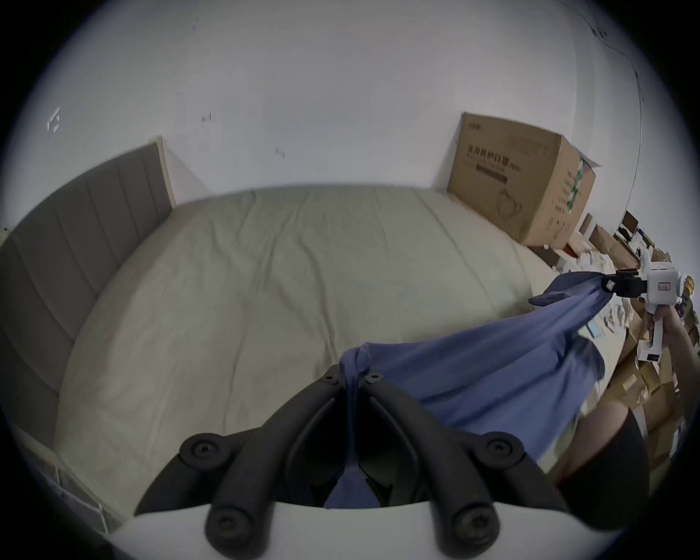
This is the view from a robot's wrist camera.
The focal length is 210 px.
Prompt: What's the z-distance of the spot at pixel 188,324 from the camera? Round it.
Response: around 29cm

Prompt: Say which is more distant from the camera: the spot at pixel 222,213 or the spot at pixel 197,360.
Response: the spot at pixel 222,213

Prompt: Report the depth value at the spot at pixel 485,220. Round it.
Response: around 77cm

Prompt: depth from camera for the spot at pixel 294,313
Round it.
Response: around 33cm

